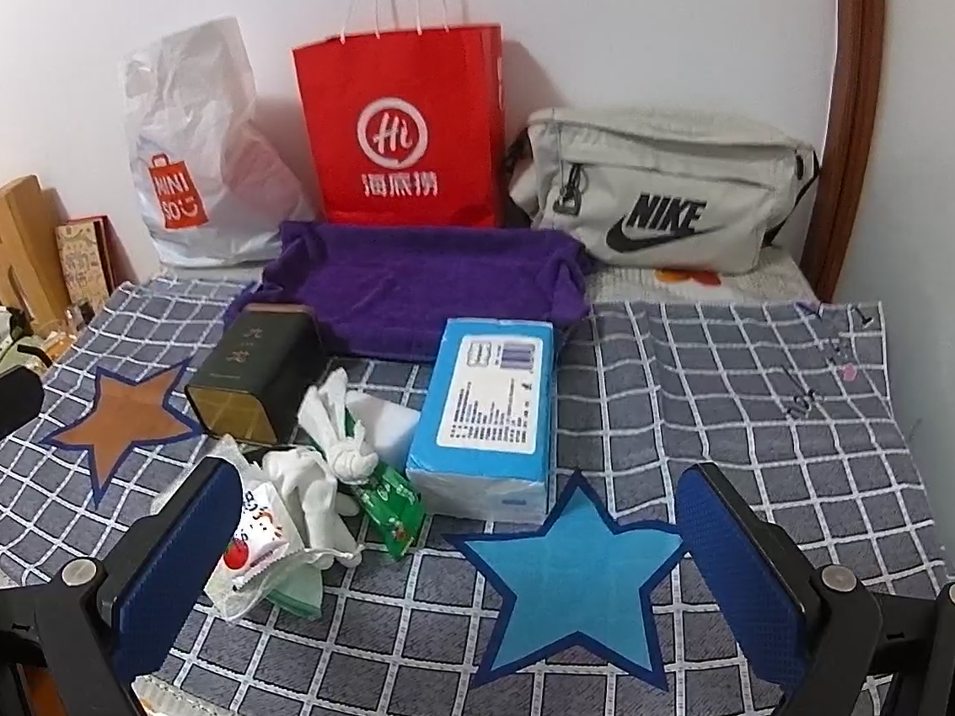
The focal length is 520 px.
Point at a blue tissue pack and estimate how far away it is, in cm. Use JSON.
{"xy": [479, 458], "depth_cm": 32.0}
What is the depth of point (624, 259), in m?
0.593
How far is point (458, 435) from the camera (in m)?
0.335
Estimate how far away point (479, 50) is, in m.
0.514
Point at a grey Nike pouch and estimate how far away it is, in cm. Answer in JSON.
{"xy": [647, 189], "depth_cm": 54.7}
